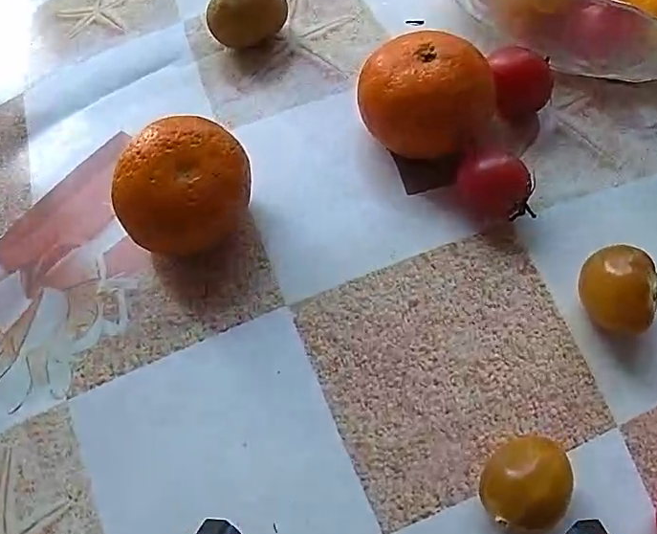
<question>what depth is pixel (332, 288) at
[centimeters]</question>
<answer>Looks like 15.5 cm.</answer>
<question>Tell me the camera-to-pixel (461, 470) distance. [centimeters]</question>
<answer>Depth: 13.1 cm.</answer>
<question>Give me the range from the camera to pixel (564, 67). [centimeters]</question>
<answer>I'd say 17.4 cm.</answer>
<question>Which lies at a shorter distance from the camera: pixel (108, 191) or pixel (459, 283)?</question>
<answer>Pixel (459, 283), by the look of it.</answer>
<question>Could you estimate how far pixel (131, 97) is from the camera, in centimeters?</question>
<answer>Close to 19.4 cm.</answer>
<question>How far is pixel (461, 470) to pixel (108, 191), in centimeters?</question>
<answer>They're about 13.2 cm apart.</answer>
